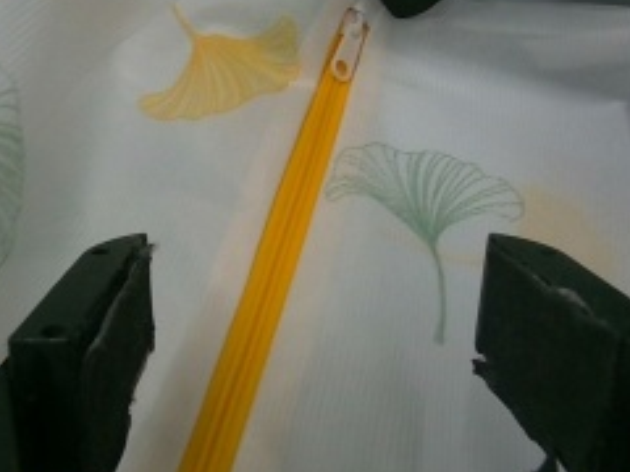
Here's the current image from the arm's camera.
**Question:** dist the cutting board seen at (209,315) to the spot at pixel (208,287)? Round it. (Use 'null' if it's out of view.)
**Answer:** null

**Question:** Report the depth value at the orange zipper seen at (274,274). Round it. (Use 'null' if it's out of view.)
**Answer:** 15 centimetres.

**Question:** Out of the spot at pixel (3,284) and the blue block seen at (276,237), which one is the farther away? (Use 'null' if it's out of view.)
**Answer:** null

